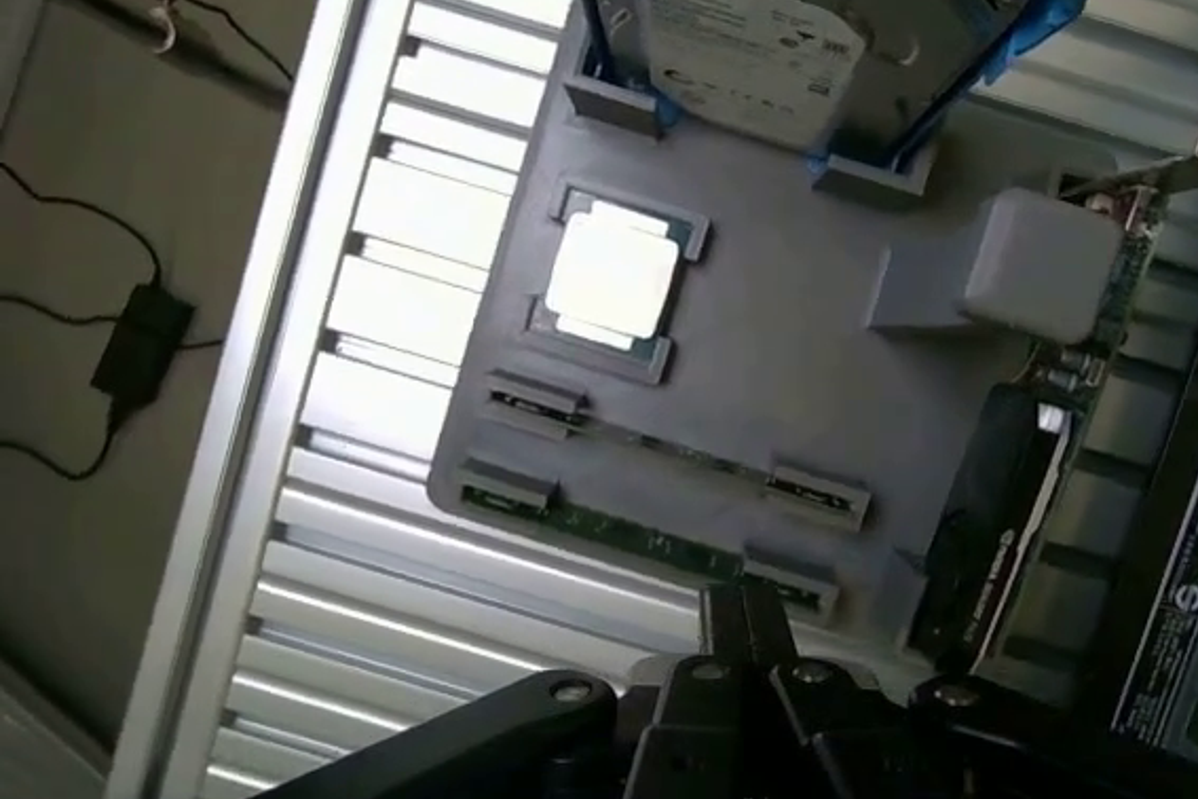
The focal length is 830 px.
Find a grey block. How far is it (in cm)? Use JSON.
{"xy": [1034, 261], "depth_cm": 17.7}
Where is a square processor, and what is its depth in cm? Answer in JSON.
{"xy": [615, 269], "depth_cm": 30.1}
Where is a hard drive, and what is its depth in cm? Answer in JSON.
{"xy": [763, 39], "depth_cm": 21.9}
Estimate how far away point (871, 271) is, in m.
0.314
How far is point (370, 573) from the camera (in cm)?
33.3
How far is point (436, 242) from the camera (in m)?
0.325
